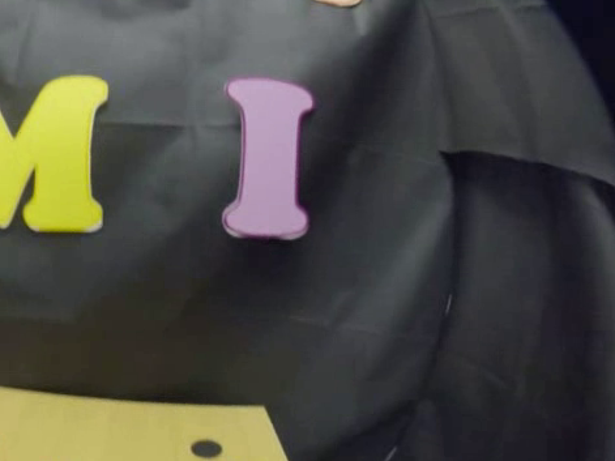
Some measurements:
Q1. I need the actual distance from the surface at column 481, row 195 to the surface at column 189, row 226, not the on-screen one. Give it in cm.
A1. 68.3 centimeters

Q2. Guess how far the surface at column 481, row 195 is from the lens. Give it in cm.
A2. 98.0 centimeters

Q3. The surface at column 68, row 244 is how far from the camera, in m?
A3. 0.697 meters

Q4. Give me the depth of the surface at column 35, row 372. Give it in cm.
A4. 67.4 centimeters

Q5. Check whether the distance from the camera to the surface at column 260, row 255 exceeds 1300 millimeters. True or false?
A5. false

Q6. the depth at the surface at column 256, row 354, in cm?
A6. 81.4 centimeters

